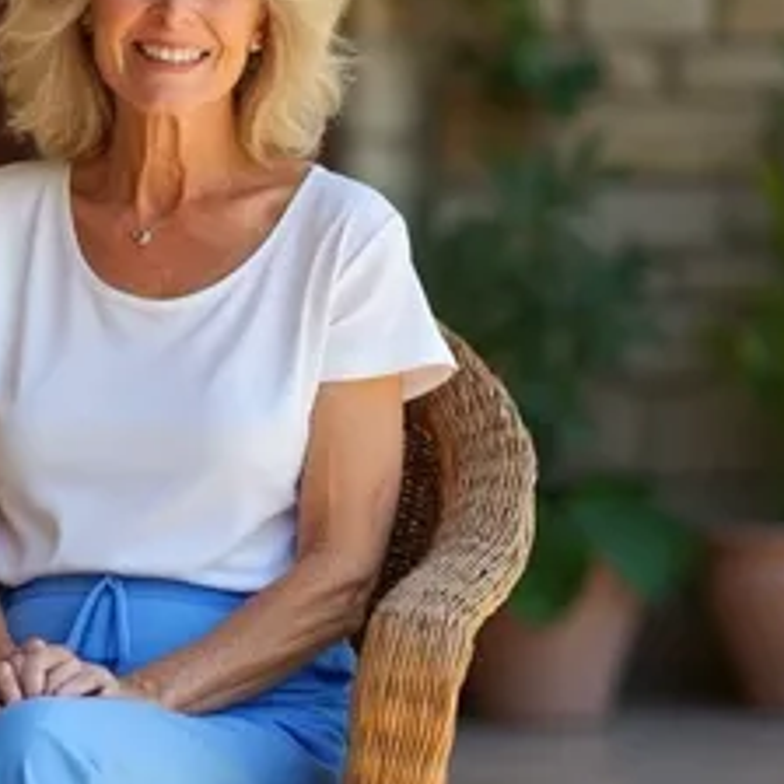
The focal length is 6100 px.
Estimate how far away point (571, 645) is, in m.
11.008
